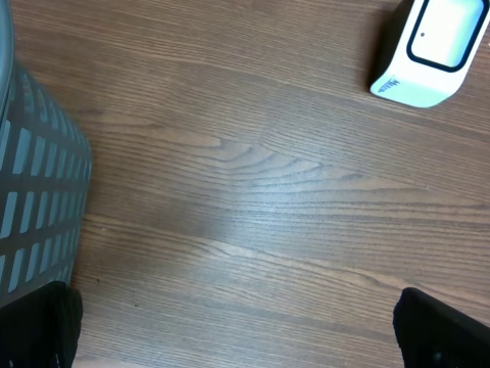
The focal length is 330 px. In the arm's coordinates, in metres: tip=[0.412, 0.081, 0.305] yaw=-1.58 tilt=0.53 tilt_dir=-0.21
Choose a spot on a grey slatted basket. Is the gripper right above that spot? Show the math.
Grey slatted basket: pixel (32, 144)
Spot straight below the gripper: (203, 227)
Gap right in the image ≈ -0.111 m
Gap up in the image ≈ 0.063 m
Image right, in the arm's axes = (cos(yaw), sin(yaw)) = (cos(-1.58), sin(-1.58)) = (-0.009, -1.000)
Image up, in the arm's axes = (-sin(yaw), cos(yaw)) = (1.000, -0.009)
Move = gap right × image right + gap up × image up = -0.111 × (-0.009, -1.000) + 0.063 × (1.000, -0.009) = (0.064, 0.110) m
New position = tip + move = (0.412, 0.081) + (0.064, 0.110) = (0.476, 0.191) m
Distance to move = √(0.064² + 0.110²) = 0.127 m
Lined up (within 0.02 m)? 0.127 ≥ 0.02, so no
